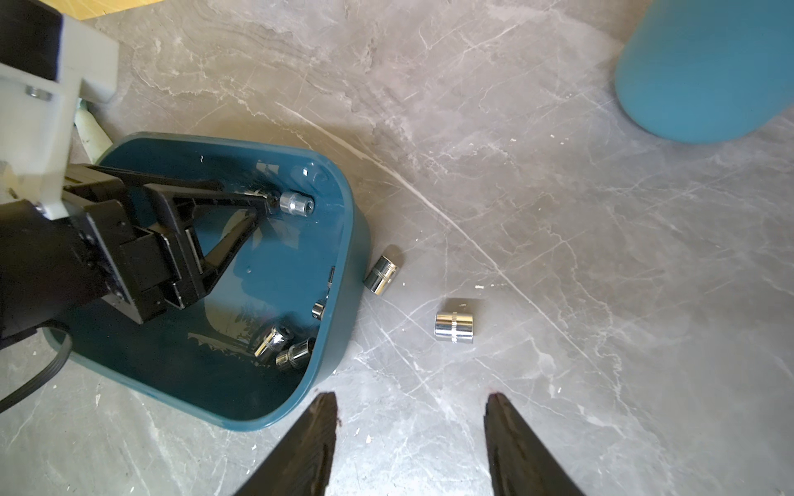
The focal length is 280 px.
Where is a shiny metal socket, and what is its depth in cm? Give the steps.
Pixel: (453, 324)
Edges: (435, 326), (473, 328)
Size in pixels = √((473 − 435)² + (328 − 326)²) = 38 px
Real size ≈ 2.5 cm
Depth = focal length × real size ÷ size in pixels = 280 × 2.5 ÷ 38 = 18.4 cm
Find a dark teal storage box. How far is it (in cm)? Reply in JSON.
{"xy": [252, 296], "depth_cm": 24.8}
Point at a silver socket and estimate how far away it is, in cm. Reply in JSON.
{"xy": [296, 203], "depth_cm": 23.8}
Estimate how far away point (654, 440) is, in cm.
17.0
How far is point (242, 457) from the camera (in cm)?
22.4
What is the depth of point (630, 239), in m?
0.19
